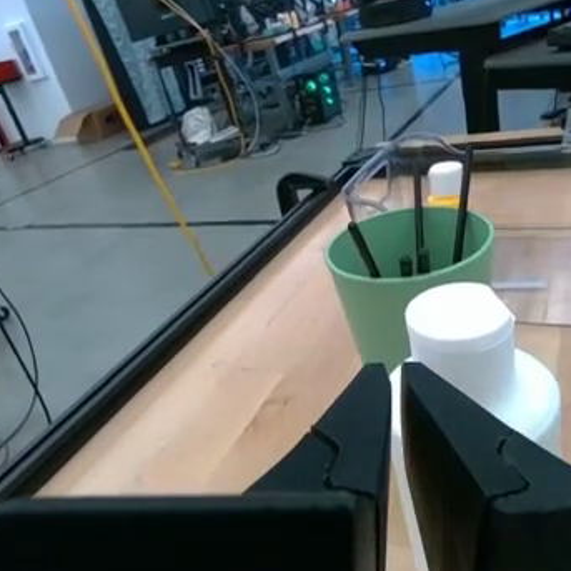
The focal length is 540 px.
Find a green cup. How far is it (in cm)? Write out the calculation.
Location: (373, 298)
Opposite edges: (344, 307), (491, 254)
Size in pixels = √((491 - 344)² + (307 - 254)²) = 156 px
Physical size ≈ 7.6 cm
Distance from the camera = focal length · physical size / size in pixels = 540 · 7.6 / 156 = 26.3 cm
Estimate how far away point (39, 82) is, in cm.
566.8
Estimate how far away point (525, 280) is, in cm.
44.8
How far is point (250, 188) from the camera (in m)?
3.69
